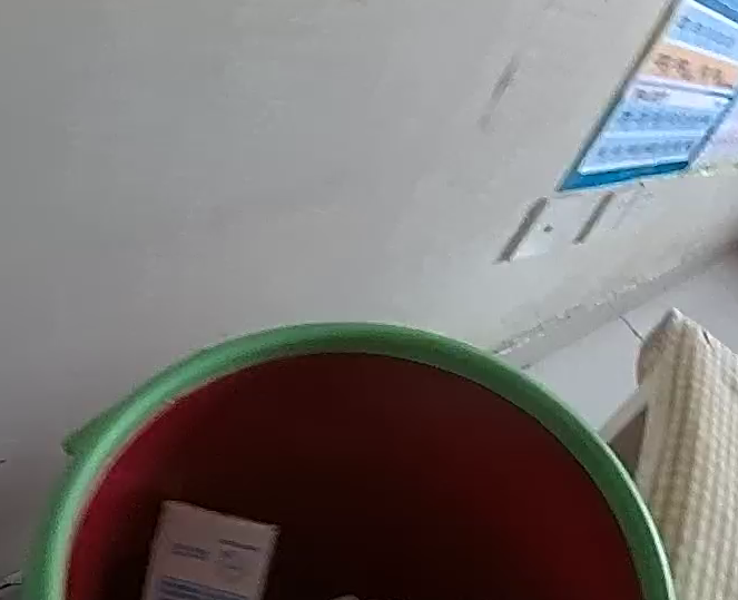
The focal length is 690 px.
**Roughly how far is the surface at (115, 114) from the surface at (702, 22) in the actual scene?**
Just about 59 centimeters.

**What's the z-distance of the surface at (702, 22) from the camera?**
About 61 centimeters from the camera.

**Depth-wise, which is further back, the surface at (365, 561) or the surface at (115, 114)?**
The surface at (365, 561) lies farther out.

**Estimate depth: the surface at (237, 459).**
It's 31 centimeters away.

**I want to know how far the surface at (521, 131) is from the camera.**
That's 54 centimeters.

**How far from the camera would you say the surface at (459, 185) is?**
I'd say 54 centimeters.

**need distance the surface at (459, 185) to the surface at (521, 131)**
About 7 centimeters apart.

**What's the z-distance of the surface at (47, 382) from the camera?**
37 centimeters.

